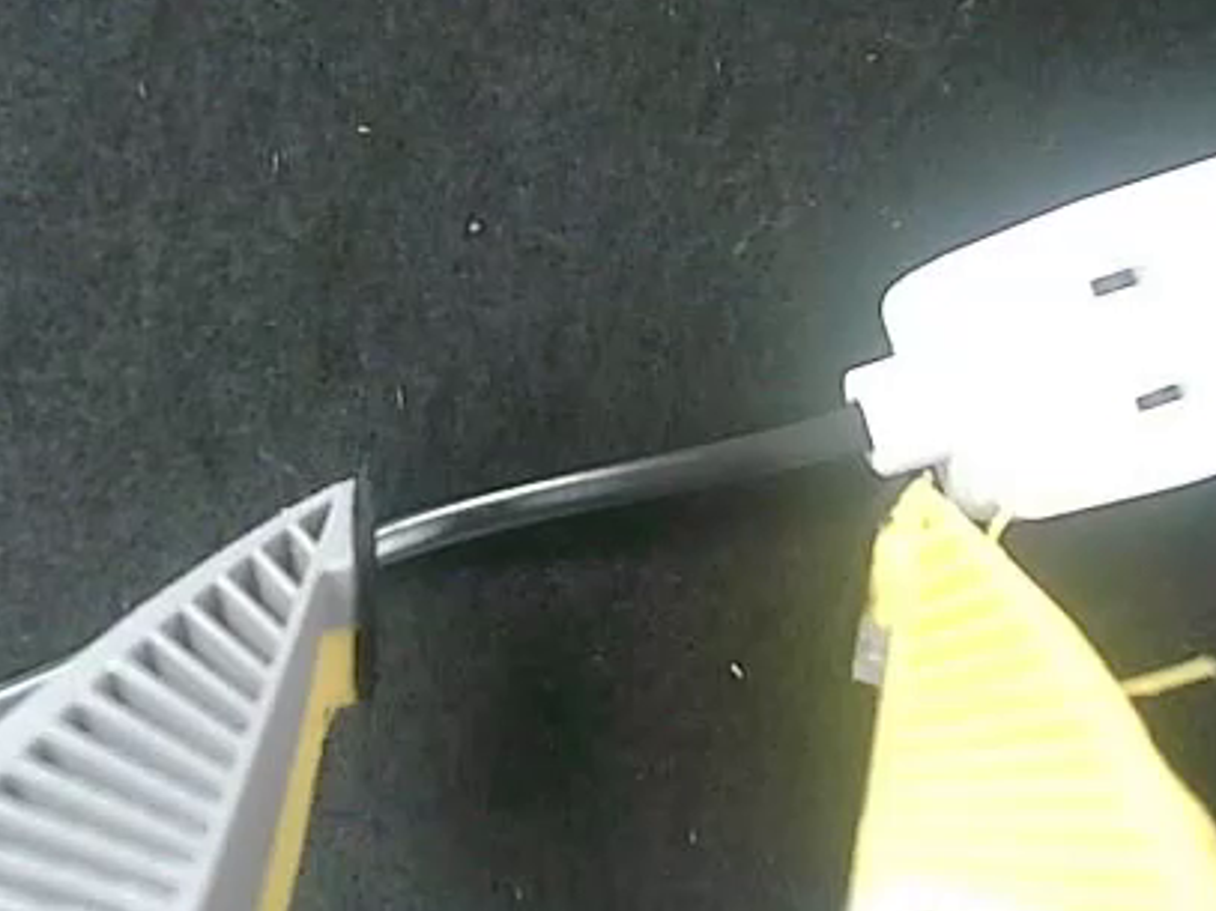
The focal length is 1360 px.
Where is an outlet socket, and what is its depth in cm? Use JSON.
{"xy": [1166, 315], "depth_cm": 13.5}
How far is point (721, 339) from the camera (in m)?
0.156
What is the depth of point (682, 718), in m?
0.146
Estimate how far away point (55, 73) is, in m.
0.163
